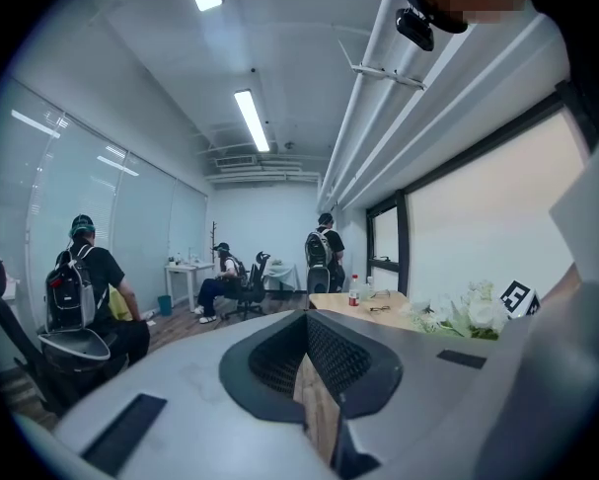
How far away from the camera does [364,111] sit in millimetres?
743

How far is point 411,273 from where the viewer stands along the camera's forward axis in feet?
4.440

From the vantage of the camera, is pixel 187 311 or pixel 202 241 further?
pixel 202 241

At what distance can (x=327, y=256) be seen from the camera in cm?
184.7

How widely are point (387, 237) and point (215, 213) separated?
3665mm

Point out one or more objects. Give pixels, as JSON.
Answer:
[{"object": "flowers", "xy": [466, 317]}]

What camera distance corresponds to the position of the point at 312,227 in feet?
11.134

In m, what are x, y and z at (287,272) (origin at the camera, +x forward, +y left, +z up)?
(2.837, 0.228, -0.619)

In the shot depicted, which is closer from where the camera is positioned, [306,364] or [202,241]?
[306,364]

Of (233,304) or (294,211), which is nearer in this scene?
(233,304)

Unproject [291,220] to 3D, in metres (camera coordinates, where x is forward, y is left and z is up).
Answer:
(3.403, 0.181, 0.443)

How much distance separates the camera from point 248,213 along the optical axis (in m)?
3.406

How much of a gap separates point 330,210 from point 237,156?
7.402 ft

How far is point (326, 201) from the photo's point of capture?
278.4 centimetres

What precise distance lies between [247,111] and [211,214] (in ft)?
8.692

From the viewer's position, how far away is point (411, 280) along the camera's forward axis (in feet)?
4.459

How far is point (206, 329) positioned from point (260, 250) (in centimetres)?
197.0

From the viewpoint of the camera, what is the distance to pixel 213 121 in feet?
6.647
